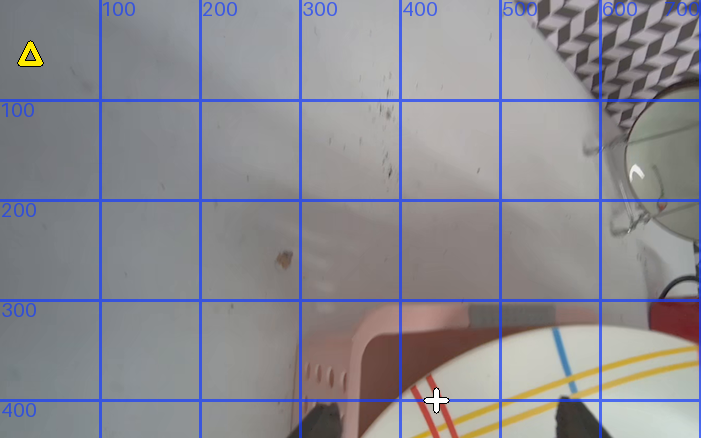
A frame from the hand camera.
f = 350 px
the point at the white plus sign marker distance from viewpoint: 16.4cm
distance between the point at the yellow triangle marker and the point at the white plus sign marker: 24.1cm
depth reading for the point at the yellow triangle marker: 18.5cm
